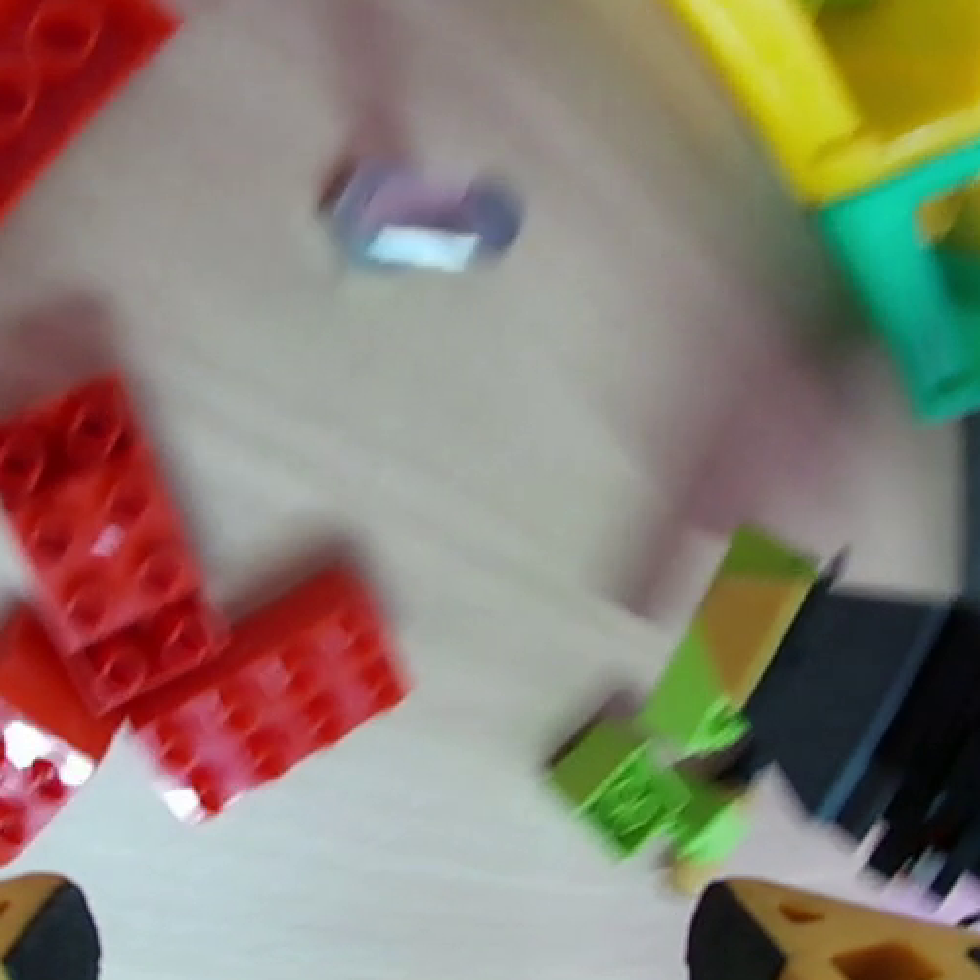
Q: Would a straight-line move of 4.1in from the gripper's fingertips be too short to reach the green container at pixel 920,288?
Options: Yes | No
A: Yes
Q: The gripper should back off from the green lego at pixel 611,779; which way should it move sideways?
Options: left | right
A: left
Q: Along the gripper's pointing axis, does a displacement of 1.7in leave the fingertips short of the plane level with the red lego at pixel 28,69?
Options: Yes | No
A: Yes
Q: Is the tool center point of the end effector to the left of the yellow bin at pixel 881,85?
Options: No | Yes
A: Yes
